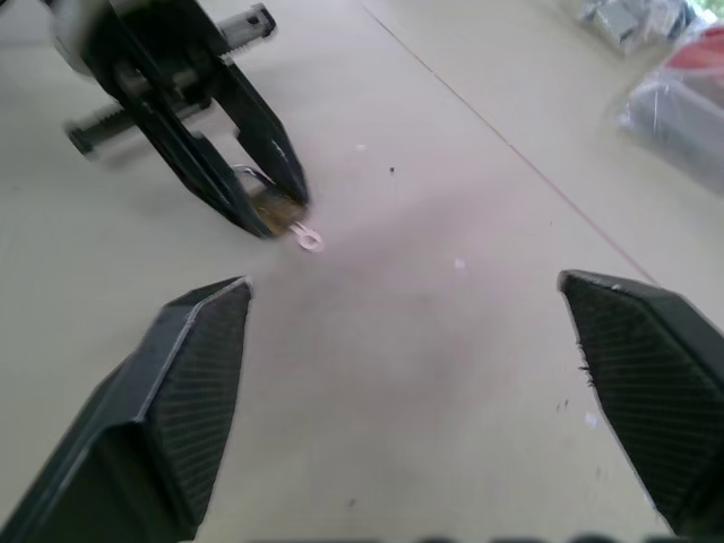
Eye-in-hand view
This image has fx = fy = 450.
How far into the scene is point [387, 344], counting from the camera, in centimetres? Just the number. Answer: 18.8
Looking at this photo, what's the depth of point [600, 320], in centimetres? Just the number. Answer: 8.7
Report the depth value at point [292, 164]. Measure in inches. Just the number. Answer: 8.0
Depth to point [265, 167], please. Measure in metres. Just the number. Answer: 0.208
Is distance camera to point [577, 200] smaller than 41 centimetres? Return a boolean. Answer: true
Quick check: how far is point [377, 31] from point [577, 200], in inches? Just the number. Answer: 8.3
